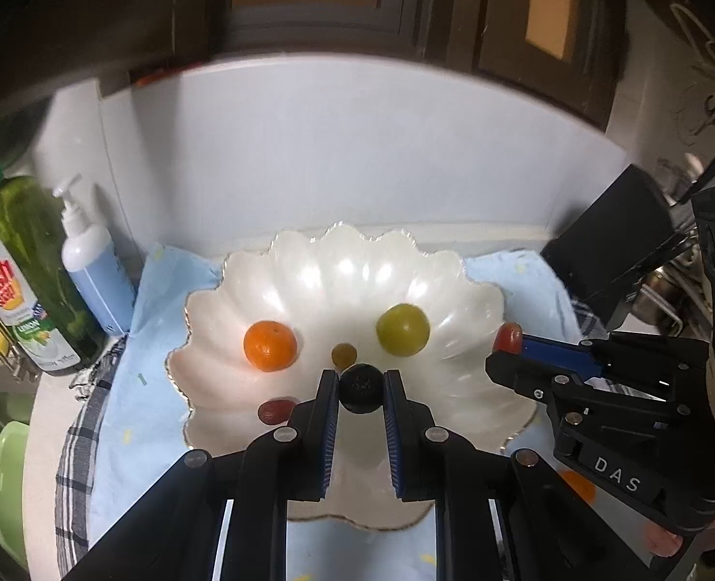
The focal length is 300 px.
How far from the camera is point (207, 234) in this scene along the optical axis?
289 mm

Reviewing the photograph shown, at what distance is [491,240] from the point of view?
0.385 m

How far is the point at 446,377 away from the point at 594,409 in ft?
0.573

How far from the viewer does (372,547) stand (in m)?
0.149

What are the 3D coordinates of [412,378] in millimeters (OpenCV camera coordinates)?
(49, 78, 253)

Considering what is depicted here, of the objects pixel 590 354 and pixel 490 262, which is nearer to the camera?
pixel 590 354

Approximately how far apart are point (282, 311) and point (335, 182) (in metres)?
0.142

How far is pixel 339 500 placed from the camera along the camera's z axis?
5.58 inches

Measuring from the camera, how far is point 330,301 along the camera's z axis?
1.010 feet

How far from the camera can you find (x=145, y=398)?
0.210 metres

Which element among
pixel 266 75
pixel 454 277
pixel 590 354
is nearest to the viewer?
pixel 590 354

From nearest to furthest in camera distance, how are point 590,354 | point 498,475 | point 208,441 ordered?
point 498,475 → point 590,354 → point 208,441

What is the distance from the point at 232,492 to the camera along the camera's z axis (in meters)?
0.059

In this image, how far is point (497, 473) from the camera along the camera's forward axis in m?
0.061

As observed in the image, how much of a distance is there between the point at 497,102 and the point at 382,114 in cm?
13.8

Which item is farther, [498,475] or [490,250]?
[490,250]

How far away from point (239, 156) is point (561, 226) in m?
0.505

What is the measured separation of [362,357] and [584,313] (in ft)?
1.068

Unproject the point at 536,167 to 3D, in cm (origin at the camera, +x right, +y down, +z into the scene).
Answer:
(24.6, -17.3, 33.2)

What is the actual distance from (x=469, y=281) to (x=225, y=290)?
0.232 metres

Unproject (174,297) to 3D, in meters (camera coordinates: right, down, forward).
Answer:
(-0.201, 0.006, 0.283)

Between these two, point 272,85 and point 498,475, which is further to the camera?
point 272,85

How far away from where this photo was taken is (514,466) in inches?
2.29
